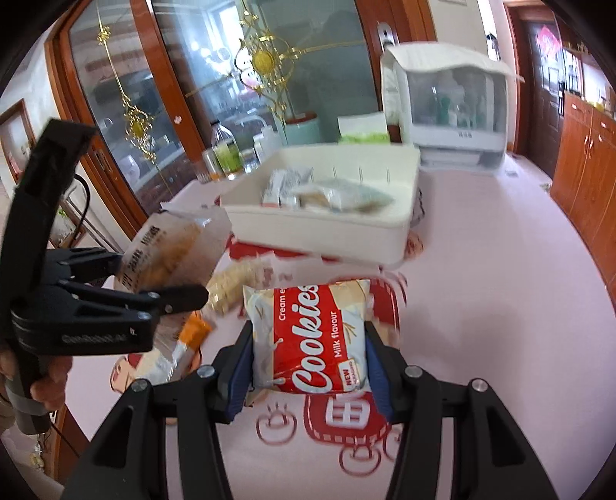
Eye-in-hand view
How far is the spot at pixel [181, 136] from where the picture was taken? Answer: 66.1 cm
Tell me how far it is between the orange-and-white packet at [185, 346] and the green label at [225, 148]. Answer: 57.5 cm
Work out how far the worktop at [481, 269] is from the camera's viewpoint. Answer: 26.3 cm
How far apart, point to point, are the worktop at [481, 269] and the white plastic bin at [319, 227]? Answer: 23.4 cm
How far is the green label at [225, 148] from where the picture was taken? Answer: 60.7 cm
What is the range offset of the spot at pixel [368, 176] behind the spot at pixel [302, 293]? Answer: 33.6 cm
Length of the straight line joining the spot at pixel [340, 116] and the spot at pixel [181, 136]? Answer: 55.1 cm
